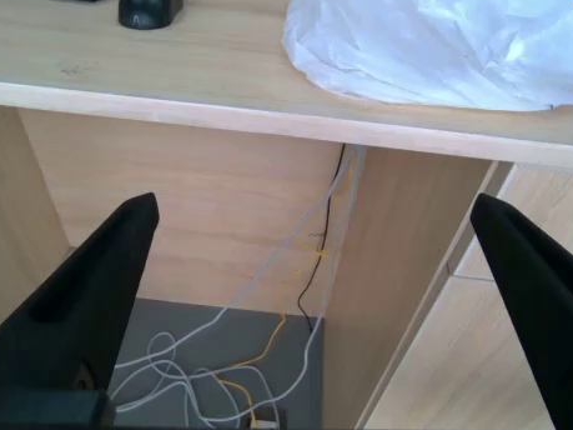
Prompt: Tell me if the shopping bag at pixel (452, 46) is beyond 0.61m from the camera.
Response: No

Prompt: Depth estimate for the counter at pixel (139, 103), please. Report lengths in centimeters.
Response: 27.3cm

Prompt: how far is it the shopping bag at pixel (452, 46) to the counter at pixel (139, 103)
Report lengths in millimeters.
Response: 206mm

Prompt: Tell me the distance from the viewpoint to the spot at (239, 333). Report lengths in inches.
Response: 47.9in

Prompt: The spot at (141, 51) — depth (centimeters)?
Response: 34.4cm

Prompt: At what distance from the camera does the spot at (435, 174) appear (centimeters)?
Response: 45.1cm

